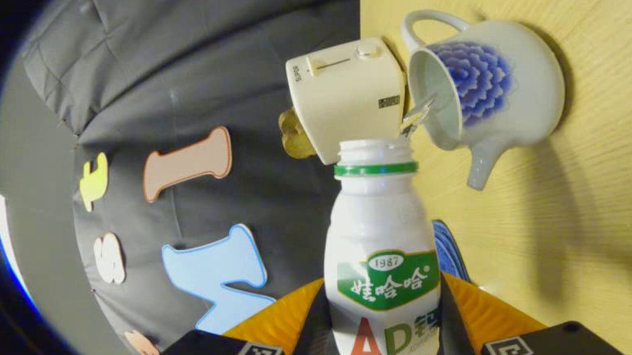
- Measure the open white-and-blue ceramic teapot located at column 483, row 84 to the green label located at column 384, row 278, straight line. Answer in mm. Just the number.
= 105
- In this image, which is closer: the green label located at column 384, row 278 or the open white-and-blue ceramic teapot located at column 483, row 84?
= open white-and-blue ceramic teapot
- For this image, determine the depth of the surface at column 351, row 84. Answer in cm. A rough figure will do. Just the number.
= 34
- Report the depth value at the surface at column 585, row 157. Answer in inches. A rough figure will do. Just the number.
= 3
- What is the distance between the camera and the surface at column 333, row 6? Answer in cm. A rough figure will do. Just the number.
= 49
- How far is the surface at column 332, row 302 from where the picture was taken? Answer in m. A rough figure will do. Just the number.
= 0.12
